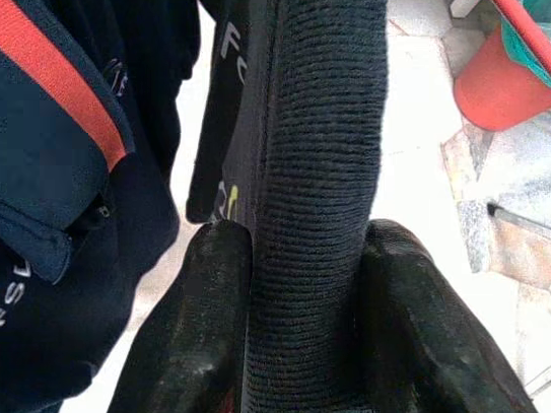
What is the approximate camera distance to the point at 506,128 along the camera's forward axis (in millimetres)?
999

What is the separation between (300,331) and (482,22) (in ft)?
4.160

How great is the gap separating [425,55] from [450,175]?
0.319 m

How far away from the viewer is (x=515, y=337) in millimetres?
878

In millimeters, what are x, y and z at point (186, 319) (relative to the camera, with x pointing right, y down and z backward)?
(-13, 17, -60)

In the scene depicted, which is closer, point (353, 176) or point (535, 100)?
point (353, 176)

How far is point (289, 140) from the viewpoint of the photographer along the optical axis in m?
0.073

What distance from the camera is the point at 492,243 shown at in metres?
0.930

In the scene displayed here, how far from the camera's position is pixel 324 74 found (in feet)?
0.233

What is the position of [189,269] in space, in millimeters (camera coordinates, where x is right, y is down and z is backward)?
(-15, 11, -73)

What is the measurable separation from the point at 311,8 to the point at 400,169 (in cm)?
91.3

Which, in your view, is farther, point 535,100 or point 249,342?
point 535,100

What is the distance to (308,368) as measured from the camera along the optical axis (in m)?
0.080

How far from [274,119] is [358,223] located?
25mm

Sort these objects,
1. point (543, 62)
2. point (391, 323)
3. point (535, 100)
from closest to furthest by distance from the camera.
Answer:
point (391, 323)
point (543, 62)
point (535, 100)

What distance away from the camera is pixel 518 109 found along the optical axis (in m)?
0.896

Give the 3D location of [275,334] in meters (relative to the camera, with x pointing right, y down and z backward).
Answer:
(0.000, 0.025, -0.079)

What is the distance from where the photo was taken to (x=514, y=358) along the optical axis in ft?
2.835

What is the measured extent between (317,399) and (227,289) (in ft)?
0.108

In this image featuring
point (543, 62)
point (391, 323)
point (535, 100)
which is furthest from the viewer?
point (535, 100)

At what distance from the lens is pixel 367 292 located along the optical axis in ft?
0.250

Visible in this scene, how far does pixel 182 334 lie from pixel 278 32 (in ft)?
0.180

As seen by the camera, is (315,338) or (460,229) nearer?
(315,338)
